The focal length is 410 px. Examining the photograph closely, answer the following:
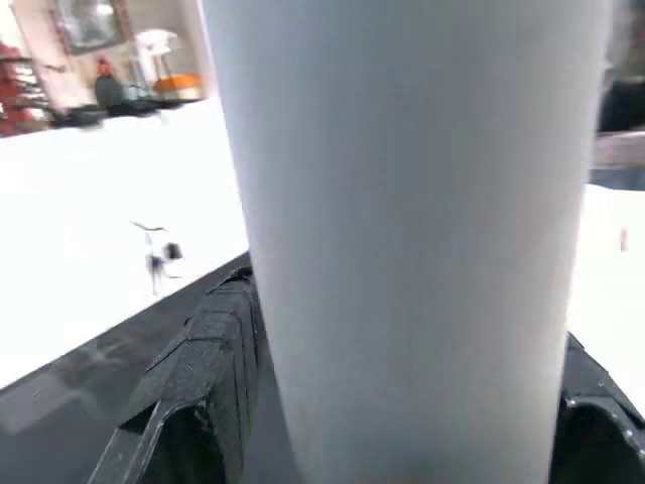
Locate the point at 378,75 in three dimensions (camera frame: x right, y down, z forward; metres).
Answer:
(0.007, -0.020, 0.051)

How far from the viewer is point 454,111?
0.051 metres

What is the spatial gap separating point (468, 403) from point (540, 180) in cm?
3.2

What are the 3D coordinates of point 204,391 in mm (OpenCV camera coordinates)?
(-18, 23, 61)

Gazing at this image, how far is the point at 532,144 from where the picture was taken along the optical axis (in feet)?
0.175

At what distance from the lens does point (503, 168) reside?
2.08 inches

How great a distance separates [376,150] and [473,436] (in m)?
0.041

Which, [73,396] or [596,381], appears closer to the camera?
[596,381]

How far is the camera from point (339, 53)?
0.166 feet

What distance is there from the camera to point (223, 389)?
0.066m

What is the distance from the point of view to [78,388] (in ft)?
1.089

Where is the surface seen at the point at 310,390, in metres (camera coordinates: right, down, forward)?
(-0.002, 0.023, 0.060)

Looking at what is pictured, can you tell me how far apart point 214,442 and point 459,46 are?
6.5 centimetres

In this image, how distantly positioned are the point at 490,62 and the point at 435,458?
0.177 feet

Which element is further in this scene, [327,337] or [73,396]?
[73,396]

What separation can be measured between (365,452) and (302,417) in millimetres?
11

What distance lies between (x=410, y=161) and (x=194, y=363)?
0.149 ft

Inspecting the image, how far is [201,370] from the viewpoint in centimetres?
6.4

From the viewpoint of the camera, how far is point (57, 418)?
0.995 feet

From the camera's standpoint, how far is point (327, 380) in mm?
59
